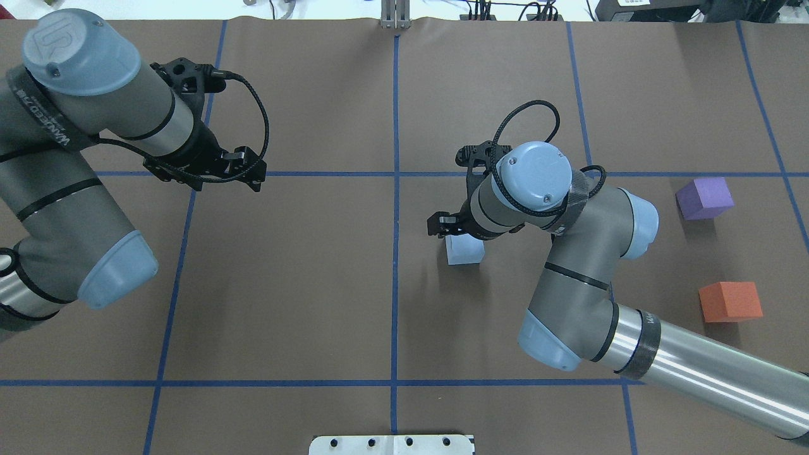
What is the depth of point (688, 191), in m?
0.850
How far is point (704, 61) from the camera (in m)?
1.013
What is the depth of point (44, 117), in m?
0.383
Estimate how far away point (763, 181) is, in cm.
90.1
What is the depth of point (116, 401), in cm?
73.6
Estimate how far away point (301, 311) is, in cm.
80.0
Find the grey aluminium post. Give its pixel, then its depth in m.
(395, 14), 0.991 m
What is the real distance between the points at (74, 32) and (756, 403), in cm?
73.7
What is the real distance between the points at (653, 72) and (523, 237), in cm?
50.9
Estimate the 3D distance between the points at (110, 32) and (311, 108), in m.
0.581
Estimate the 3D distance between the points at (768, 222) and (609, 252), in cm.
60.9
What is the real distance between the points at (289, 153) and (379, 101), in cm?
22.7
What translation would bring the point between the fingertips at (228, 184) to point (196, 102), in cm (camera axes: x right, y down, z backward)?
2.4, -8.3, 15.3
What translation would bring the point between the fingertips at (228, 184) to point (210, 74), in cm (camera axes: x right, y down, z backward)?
3.0, -12.3, 13.1
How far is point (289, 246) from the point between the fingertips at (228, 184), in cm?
20.3
